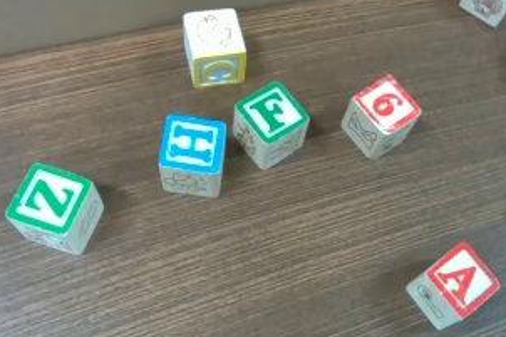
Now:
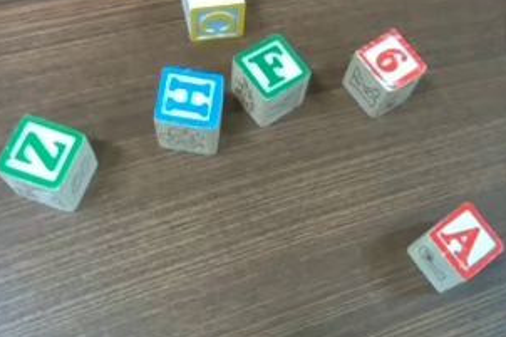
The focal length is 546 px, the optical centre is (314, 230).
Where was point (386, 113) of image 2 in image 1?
[383, 154]
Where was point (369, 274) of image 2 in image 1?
[369, 312]
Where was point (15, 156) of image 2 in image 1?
[26, 203]
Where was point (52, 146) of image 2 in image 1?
[61, 193]
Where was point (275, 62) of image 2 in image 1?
[275, 109]
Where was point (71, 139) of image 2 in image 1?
[79, 186]
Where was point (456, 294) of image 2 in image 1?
[455, 331]
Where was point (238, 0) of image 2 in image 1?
[240, 50]
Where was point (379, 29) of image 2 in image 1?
[375, 73]
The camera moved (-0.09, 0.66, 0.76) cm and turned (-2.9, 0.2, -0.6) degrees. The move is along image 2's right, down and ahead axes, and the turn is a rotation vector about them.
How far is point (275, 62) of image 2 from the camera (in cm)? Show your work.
Match in image 1: (275, 109)
Lens distortion: small
Corrected for the turn = (275, 109) rotated by (2.9, -0.2, 0.6) degrees = (274, 79)
Disparity in y = 79 − 62 = 17 px
Pixels from centre = 79 − 230 = -151 px
Depth = (focal length × move down − pixels from centre × move ahead) ÷ disparity = (546 × 0.66 − (-151) × 0.76) ÷ 17 = (360.36 − (-114.76)) ÷ 17 = 475.12 ÷ 17 = 27.9 cm
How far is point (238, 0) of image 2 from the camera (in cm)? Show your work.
Match in image 1: (240, 50)
Lens distortion: small
Corrected for the turn = (240, 50) rotated by (2.9, -0.2, 0.6) degrees = (239, 18)
Disparity in y = 18 − 0 = 18 px
Pixels from centre = 18 − 230 = -212 px
Depth = (focal length × move down − pixels from centre × move ahead) ÷ disparity = (546 × 0.66 − (-212) × 0.76) ÷ 18 = (360.36 − (-161.12)) ÷ 18 = 521.48 ÷ 18 = 29.0 cm
